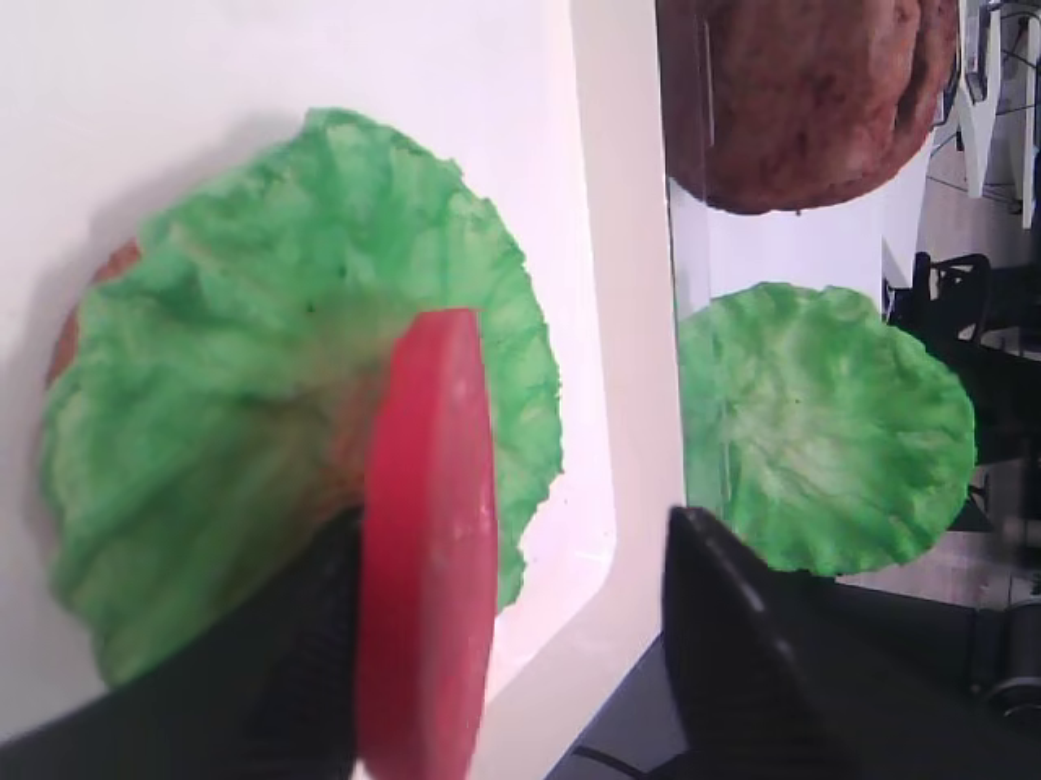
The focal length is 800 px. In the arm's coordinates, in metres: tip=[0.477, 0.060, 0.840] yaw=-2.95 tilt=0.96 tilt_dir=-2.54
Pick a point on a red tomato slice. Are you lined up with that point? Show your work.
Red tomato slice: at (431, 528)
Going straight down, the gripper lands at: (343, 502)
Offset right in the image ≈ -0.020 m, ignoring height (the point only appears right of the landing spot because of the viewpoint)
Offset up in the image ≈ 0.006 m, ignoring height (the point only appears below the landing spot because of the viewpoint)
Image right, in the arm's axes = (cos(yaw), sin(yaw)) = (cos(-2.95), sin(-2.95)) = (-0.982, -0.190)
Image up, in the arm's axes = (-sin(yaw), cos(yaw)) = (0.190, -0.982)
Move = offset right · image right + offset up · image up = -0.020 · (-0.982, -0.190) + 0.006 · (0.190, -0.982) = (0.021, -0.002) m
Goal = tip + move = (0.477, 0.060) + (0.021, -0.002) = (0.498, 0.058) m
Distance to move = √(0.021² + (-0.002)²) = 0.021 m
Lined up (within 0.02 m)? 0.021 ≥ 0.02, so no
